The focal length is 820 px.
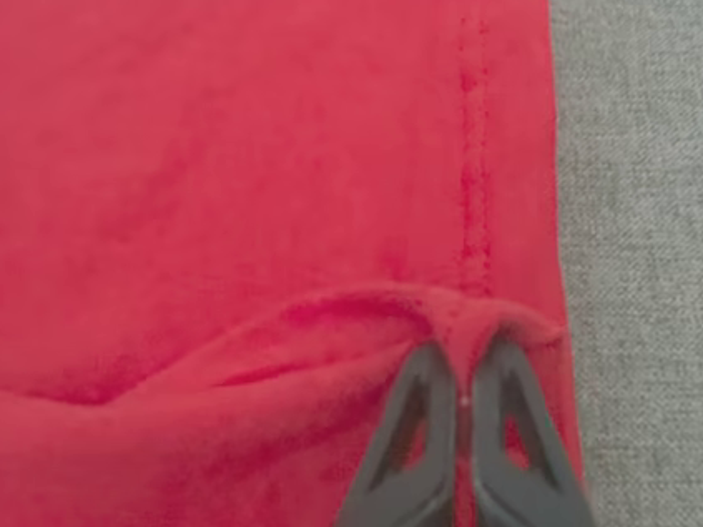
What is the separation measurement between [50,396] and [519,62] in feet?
0.33

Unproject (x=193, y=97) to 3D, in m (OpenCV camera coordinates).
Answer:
(-0.029, -0.032, 0.165)

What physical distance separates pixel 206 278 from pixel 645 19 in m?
0.10

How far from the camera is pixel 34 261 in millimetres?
147

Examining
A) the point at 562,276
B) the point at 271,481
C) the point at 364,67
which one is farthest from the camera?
the point at 364,67

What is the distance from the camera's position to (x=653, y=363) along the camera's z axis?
12.6 centimetres

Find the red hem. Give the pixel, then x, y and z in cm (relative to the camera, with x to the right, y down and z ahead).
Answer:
(466, 321), at (1.6, 0.8, 11.0)

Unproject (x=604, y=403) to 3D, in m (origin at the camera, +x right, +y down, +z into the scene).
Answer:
(0.040, 0.022, 0.124)

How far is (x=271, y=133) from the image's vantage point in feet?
0.52

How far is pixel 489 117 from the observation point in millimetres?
149

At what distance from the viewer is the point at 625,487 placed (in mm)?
117

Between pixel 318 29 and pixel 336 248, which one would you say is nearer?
pixel 336 248

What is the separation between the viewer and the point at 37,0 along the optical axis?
0.18 meters

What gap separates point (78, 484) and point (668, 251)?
0.331 feet

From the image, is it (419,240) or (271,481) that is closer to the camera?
(271,481)

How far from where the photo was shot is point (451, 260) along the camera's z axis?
13.5 cm

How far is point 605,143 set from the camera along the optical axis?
0.493 ft
